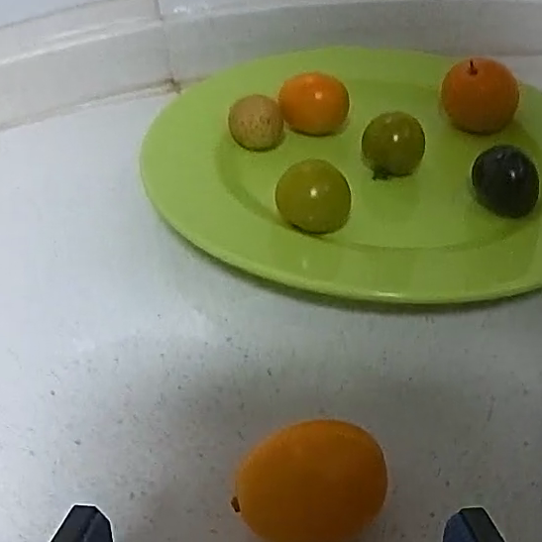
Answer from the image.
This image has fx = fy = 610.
the olive-green round fruit at (309, 195) depth (inches)	8.6
the small orange fruit at (314, 482) or the lime-green plate in front	small orange fruit
the olive-green round fruit at (309, 195) real width (inches)	1.1
